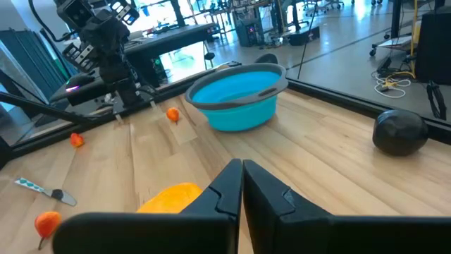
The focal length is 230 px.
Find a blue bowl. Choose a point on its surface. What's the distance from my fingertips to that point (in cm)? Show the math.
Where the fingertips would meet: at (246, 167), depth ~ 10.9 cm
Blue bowl: at (216, 94), depth ~ 50.1 cm
Forward = object depth - fingertip depth = 50.1 - 10.9 = 39.2 cm
Right of the fingertips ~ -2.7 cm
Down from the fingertips ~ -9.2 cm
Straight-line distance = sqrt(forward**2 + right**2 + down**2) = sqrt(39.2**2 + (-2.7)**2 + (-9.2)**2) = 40.4 cm
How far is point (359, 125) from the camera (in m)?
0.362
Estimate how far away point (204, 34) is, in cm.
109.3
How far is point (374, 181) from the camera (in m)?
0.265
